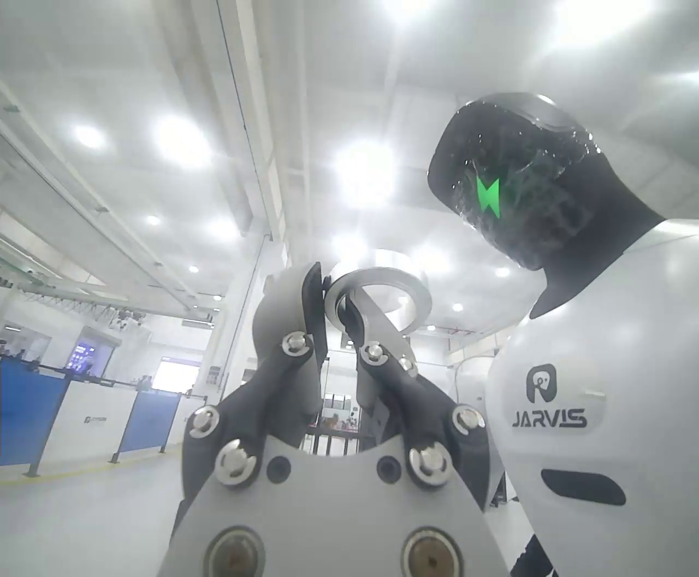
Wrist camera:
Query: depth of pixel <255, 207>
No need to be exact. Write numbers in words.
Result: twenty feet
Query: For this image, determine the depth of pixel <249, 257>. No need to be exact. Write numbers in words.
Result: twenty-three feet
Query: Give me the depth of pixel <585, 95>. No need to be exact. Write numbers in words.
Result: eleven feet
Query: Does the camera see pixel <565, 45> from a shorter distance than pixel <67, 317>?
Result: yes
